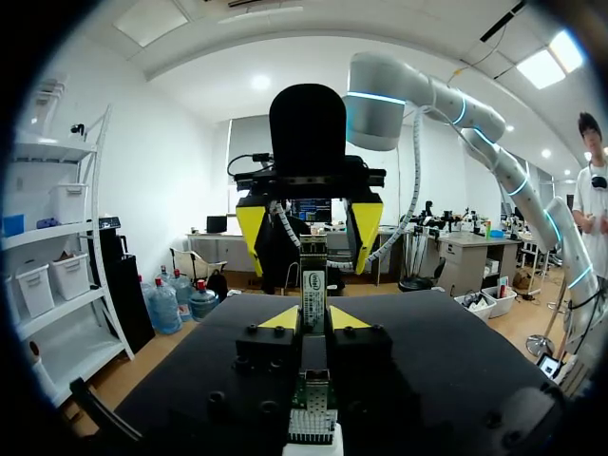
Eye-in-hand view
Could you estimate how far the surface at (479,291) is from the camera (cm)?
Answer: about 146.6 cm
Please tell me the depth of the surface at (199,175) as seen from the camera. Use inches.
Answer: about 104.7 in
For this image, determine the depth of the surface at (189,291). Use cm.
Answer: about 155.1 cm
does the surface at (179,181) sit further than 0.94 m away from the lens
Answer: yep
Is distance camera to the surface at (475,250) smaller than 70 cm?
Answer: nope
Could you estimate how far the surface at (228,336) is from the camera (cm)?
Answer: about 35.3 cm
